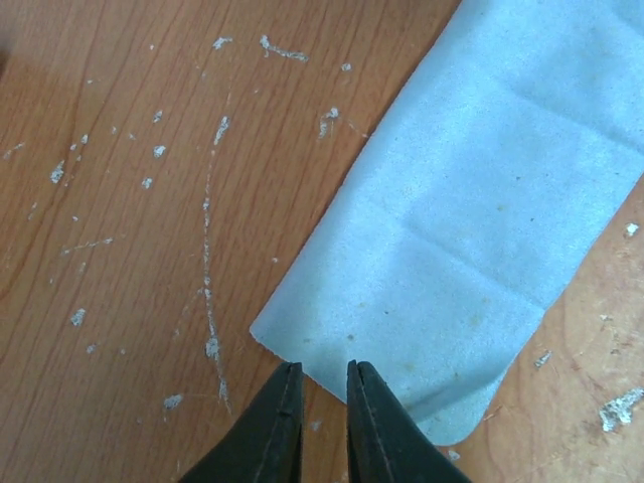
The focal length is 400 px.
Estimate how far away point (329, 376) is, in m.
0.111
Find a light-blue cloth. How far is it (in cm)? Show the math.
Position in the image: (470, 208)
Edge pixels: (378, 125), (581, 259)
Size in pixels = √((581 − 378)² + (259 − 125)²) = 243 px
Physical size ≈ 6.8 cm
Depth = focal length × physical size ÷ size in pixels = 400 × 6.8 ÷ 243 = 11.2 cm
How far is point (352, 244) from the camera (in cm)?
11.8
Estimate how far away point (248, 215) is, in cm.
12.8
